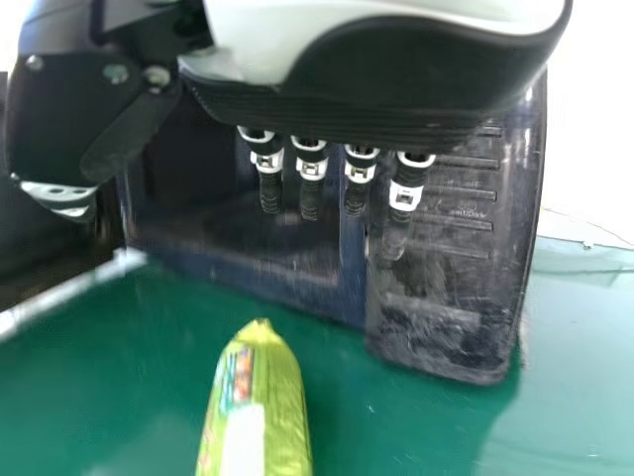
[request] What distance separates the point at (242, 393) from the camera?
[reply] approx. 0.172 m
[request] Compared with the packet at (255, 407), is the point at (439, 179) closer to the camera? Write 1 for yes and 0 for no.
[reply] 0
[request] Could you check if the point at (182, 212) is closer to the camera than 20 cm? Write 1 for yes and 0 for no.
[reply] 0
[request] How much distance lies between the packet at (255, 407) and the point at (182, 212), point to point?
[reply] approx. 0.392 m
